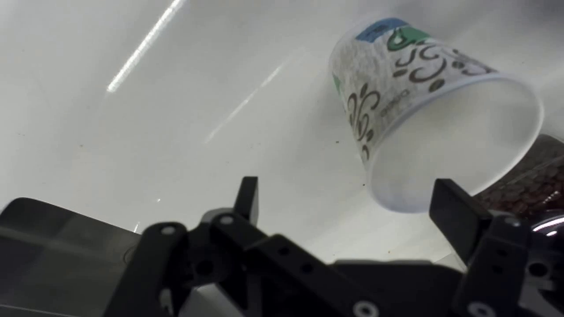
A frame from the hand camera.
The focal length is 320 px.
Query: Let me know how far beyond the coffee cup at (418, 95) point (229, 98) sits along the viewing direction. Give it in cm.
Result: 10.6 centimeters.
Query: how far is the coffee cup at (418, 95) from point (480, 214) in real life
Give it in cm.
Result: 5.4 centimeters.
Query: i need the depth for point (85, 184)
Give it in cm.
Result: 27.6 centimeters.
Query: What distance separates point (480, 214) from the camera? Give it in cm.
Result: 12.5 centimeters.
